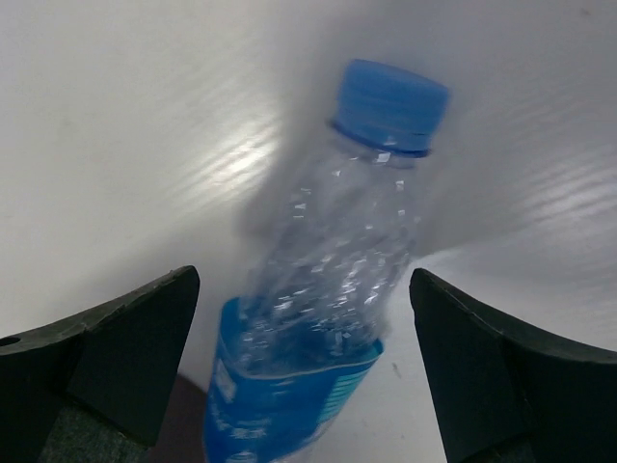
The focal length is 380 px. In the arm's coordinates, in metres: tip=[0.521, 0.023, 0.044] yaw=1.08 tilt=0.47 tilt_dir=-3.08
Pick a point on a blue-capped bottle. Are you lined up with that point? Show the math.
Blue-capped bottle: at (307, 322)
Going straight down, the gripper lands at: (302, 277)
Gap right in the image ≈ 0.003 m
Gap up in the image ≈ -0.018 m
Image right, in the arm's axes = (cos(yaw), sin(yaw)) = (cos(1.08), sin(1.08)) = (0.471, 0.882)
Image up, in the arm's axes = (-sin(yaw), cos(yaw)) = (-0.882, 0.471)
Move = gap right * image right + gap up * image up = 0.003 * (0.471, 0.882) + (-0.018) * (-0.882, 0.471) = (0.017, -0.006) m
Target = tip + move = (0.521, 0.023) + (0.017, -0.006) = (0.538, 0.017) m
Distance to move = sqrt(0.017^2 + (-0.006)^2) = 0.018 m
Lined up (within 0.02 m)? 0.018 < 0.02, so yes
